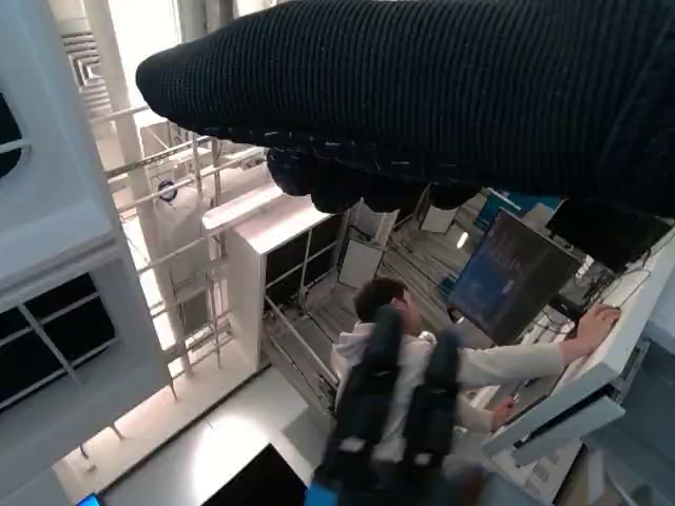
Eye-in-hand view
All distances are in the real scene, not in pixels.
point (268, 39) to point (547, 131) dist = 0.05 m.
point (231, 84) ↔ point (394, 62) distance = 0.03 m.
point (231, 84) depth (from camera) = 0.08 m.
